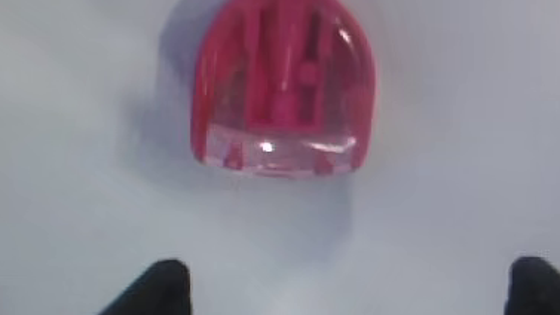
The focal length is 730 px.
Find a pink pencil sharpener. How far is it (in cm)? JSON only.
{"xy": [284, 79], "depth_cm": 14.3}
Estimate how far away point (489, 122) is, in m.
0.166
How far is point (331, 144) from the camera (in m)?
0.149
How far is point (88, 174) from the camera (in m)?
0.161
